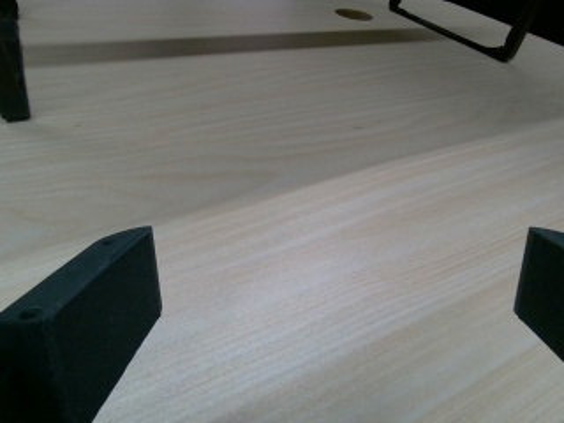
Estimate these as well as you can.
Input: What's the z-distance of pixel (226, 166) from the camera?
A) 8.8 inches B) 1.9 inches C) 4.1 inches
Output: A)
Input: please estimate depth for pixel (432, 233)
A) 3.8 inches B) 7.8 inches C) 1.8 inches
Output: B)
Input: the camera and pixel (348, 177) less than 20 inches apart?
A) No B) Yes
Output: B)
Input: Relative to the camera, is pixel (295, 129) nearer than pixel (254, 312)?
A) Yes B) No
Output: B)
